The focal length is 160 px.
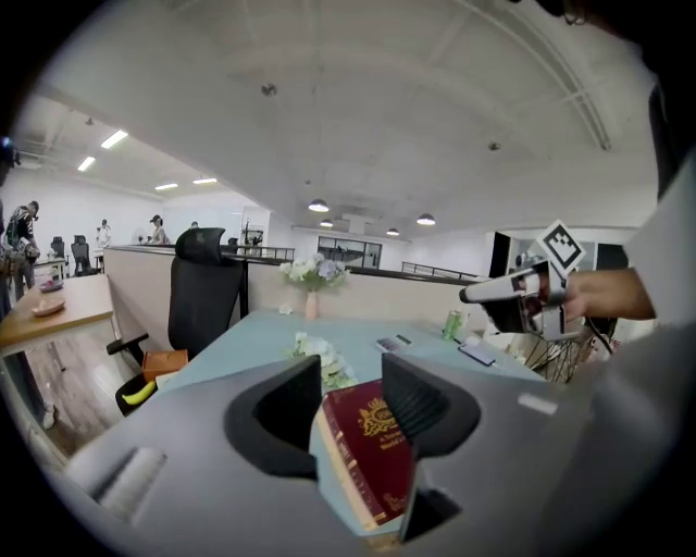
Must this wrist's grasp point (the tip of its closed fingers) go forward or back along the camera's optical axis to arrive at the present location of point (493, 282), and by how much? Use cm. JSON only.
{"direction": "forward", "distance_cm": 6.9}

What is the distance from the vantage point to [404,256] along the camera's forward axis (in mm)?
7583

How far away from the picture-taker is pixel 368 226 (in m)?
7.239

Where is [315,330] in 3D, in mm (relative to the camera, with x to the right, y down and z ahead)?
(-146, 240, 674)

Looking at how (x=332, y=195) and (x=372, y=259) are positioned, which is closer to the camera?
(x=332, y=195)

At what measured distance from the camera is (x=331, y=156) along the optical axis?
3.543 metres

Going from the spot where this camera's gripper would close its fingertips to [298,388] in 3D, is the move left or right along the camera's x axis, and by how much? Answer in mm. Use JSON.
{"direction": "left", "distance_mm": 38}

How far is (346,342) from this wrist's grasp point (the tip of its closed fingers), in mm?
542

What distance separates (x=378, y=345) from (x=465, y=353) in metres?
0.387

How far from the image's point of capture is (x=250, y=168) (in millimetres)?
2631

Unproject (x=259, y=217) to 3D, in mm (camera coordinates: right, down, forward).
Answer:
(-2873, -1830, 4642)

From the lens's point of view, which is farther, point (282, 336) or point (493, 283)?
point (282, 336)

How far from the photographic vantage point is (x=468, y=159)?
273.4 centimetres

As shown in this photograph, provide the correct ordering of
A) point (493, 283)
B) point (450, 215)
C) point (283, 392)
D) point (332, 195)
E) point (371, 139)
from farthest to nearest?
point (332, 195) > point (450, 215) > point (371, 139) > point (493, 283) > point (283, 392)

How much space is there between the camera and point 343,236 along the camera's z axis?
7.440 m

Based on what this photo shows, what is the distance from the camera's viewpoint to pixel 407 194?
16.078ft

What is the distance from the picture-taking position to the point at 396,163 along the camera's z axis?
3560 mm

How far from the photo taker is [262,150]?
266.7cm

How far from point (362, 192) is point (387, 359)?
5905 millimetres

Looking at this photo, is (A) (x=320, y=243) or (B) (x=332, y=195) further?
(A) (x=320, y=243)

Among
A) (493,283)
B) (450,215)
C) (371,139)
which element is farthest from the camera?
(450,215)

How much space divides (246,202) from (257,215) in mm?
539

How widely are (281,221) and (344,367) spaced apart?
6.189 m

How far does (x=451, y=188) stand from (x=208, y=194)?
769.0cm

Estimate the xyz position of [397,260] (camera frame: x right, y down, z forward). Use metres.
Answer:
(2.269, -0.670, 7.586)

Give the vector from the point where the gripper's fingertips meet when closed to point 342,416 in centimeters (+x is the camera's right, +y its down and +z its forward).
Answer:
(-2.0, 17.2, 10.1)

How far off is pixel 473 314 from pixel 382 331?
742 mm
